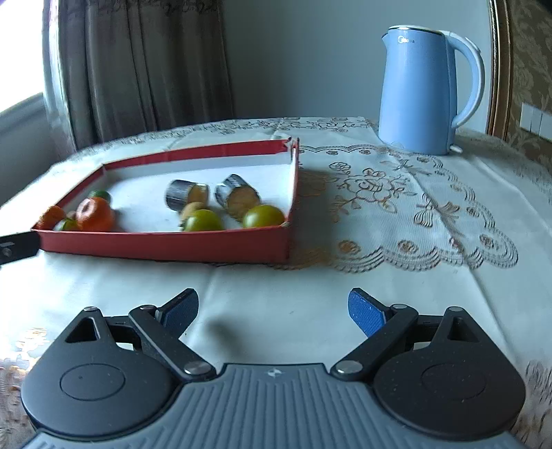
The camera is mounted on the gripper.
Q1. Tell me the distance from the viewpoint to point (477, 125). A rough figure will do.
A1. The distance from the camera to point (477, 125) is 63 centimetres.

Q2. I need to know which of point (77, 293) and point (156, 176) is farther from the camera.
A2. Between point (77, 293) and point (156, 176), the object deeper in the scene is point (156, 176).

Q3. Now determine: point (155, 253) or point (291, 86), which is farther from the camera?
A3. Between point (155, 253) and point (291, 86), the more distant from the lens is point (291, 86).

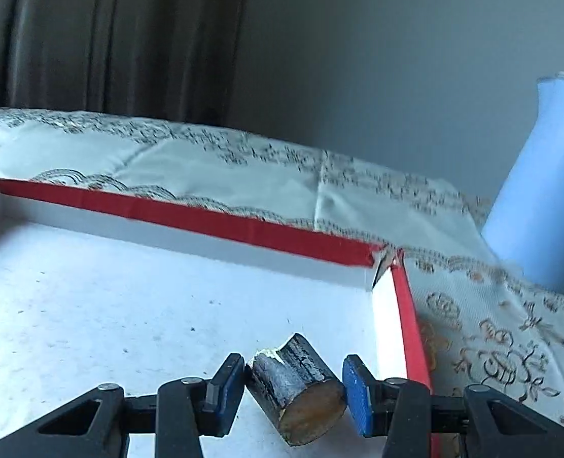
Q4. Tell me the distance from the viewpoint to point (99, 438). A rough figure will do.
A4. The distance from the camera to point (99, 438) is 6 centimetres.

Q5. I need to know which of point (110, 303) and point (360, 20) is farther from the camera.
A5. Between point (110, 303) and point (360, 20), the object deeper in the scene is point (360, 20).

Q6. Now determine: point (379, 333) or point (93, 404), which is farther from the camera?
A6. Between point (379, 333) and point (93, 404), the more distant from the lens is point (379, 333).

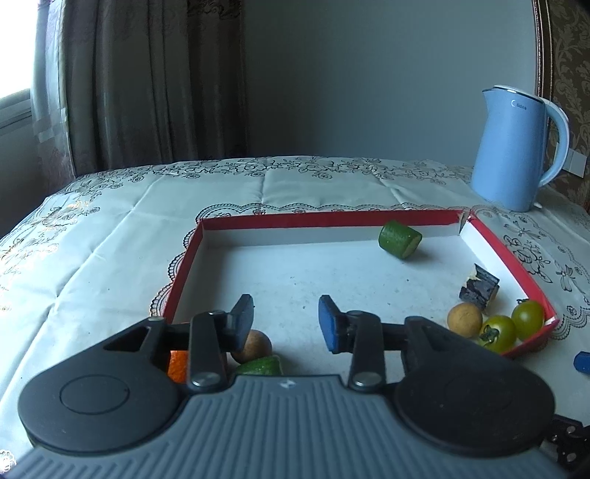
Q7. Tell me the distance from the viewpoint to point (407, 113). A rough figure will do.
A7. The distance from the camera to point (407, 113) is 99 centimetres.

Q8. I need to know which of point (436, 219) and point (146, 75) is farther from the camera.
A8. Between point (436, 219) and point (146, 75), the object deeper in the scene is point (146, 75).

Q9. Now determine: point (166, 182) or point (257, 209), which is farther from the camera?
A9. Between point (166, 182) and point (257, 209), the more distant from the lens is point (166, 182).

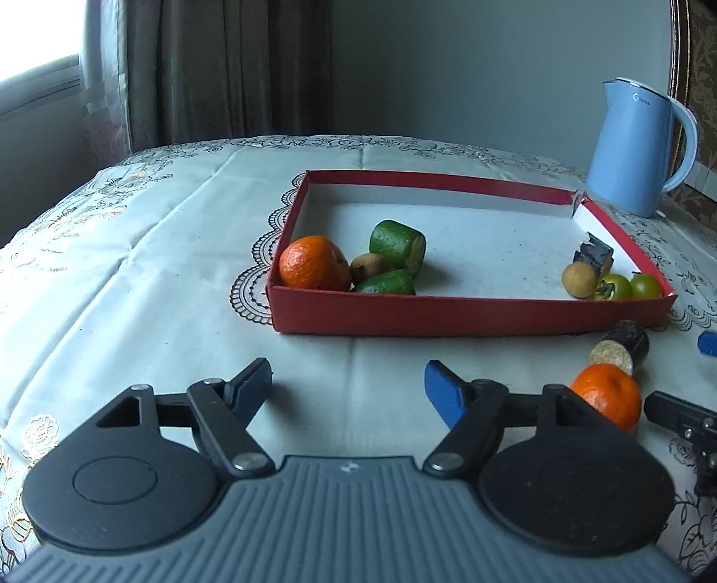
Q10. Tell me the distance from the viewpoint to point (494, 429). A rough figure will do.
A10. The distance from the camera to point (494, 429) is 7 centimetres.

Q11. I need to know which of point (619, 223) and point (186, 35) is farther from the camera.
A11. Between point (619, 223) and point (186, 35), the object deeper in the scene is point (186, 35).

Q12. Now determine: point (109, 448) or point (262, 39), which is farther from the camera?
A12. Between point (109, 448) and point (262, 39), the more distant from the lens is point (262, 39).

